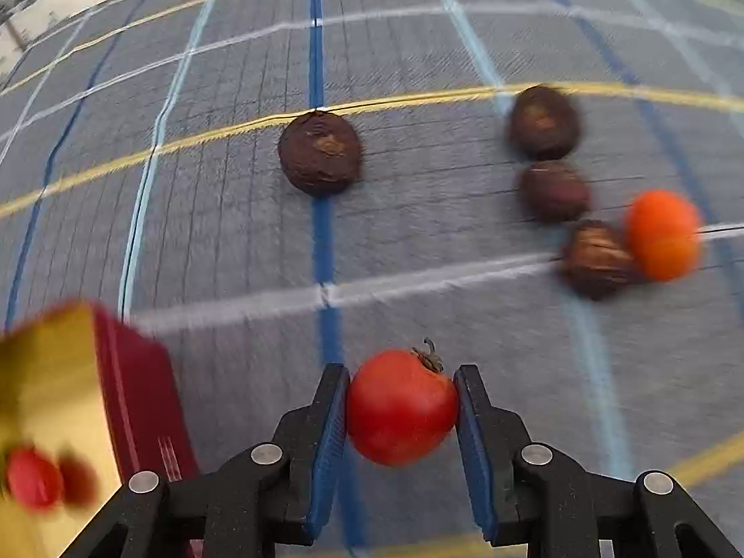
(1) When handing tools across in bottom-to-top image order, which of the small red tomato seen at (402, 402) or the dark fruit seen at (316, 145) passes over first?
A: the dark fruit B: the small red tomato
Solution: B
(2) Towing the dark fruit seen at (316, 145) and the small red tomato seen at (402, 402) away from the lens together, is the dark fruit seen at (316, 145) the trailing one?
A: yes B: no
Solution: B
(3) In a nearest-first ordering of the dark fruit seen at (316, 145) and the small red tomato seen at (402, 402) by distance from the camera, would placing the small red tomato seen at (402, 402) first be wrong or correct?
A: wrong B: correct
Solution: B
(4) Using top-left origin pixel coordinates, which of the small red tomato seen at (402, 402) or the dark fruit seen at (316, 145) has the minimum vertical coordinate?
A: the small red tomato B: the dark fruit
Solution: B
